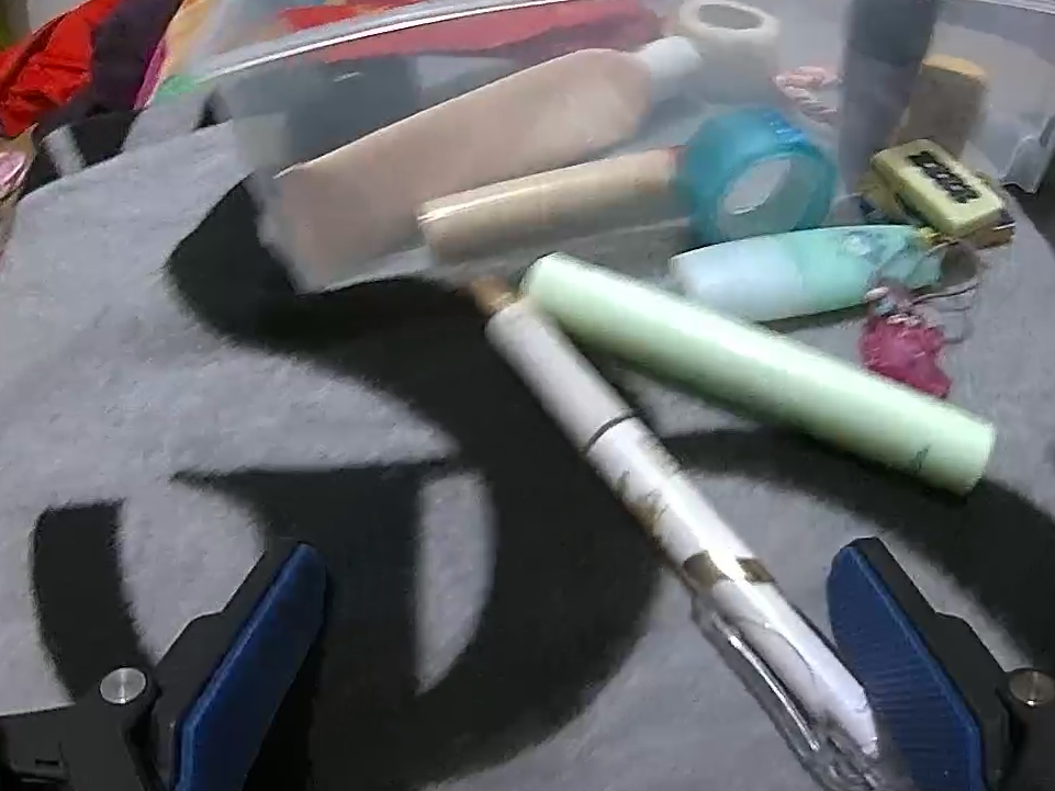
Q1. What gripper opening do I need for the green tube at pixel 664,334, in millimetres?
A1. Somewhere near 17 millimetres.

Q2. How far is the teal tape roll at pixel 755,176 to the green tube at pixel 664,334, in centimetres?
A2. It's about 4.6 centimetres.

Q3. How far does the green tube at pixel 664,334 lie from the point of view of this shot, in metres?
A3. The depth is 0.140 metres.

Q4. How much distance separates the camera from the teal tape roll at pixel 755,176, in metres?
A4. 0.151 metres or so.

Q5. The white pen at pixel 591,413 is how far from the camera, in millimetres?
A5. Around 130 millimetres.

